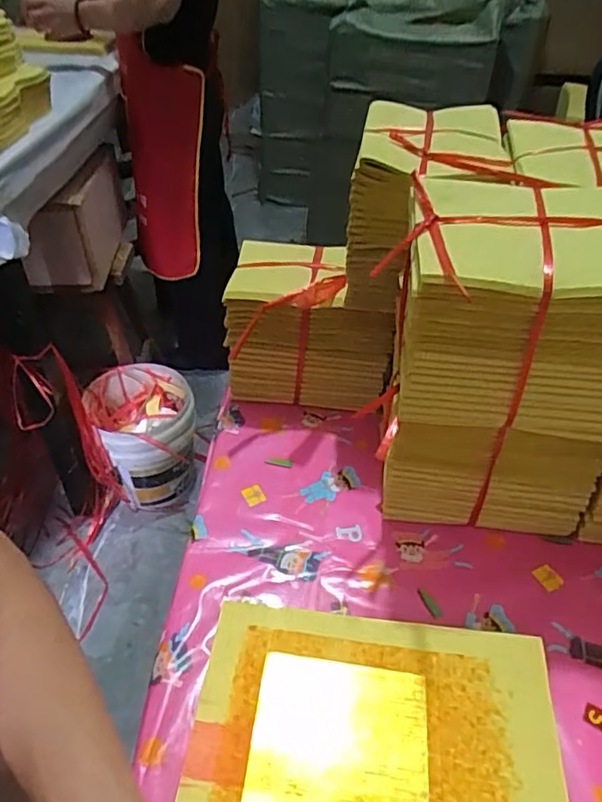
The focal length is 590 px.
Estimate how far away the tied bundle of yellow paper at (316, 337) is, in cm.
61.5
